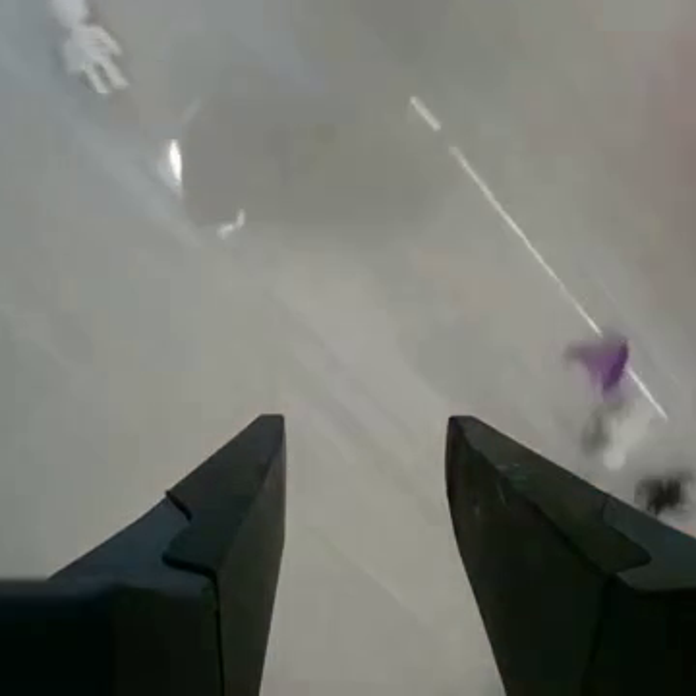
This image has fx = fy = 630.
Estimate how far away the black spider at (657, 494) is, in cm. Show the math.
True size ≈ 2.3 cm
Edges: (639, 498), (687, 490)
Apparent size = sqrt((687 - 639)^2 + (498 - 490)^2) = 49 px
Depth = focal length * true size / apparent size = 630 * 2.3 / 49 = 29.6 cm
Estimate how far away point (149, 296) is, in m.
0.252
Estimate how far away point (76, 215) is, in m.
0.240
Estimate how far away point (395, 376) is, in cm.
26.8
